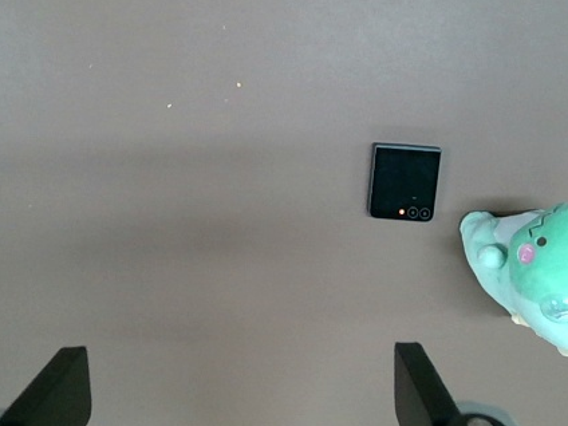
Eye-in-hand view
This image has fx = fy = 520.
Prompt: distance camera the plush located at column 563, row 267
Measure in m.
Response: 0.41 m

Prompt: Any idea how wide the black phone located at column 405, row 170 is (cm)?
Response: 7 cm

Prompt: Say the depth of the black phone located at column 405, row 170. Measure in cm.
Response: 57 cm

